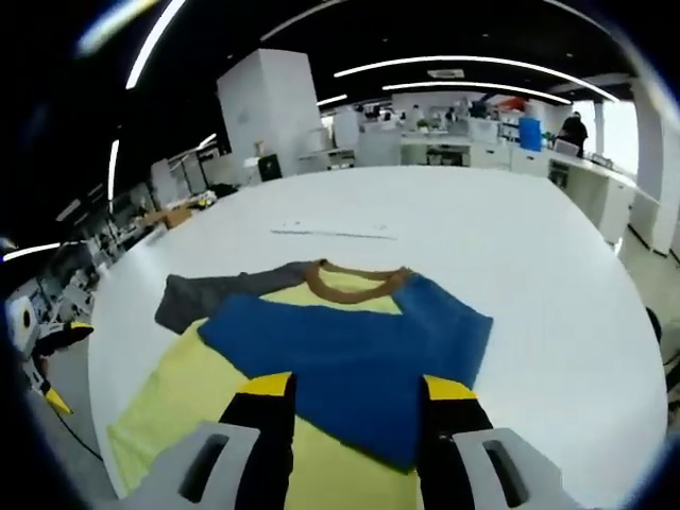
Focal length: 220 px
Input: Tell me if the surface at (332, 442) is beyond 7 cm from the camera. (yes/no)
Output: Yes.
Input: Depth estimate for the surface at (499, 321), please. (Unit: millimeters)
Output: 187 mm.
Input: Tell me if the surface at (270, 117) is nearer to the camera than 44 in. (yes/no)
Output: No.
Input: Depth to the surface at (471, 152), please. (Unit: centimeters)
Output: 160.2 cm.
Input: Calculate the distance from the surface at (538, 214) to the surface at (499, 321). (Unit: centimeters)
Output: 35.0 cm.
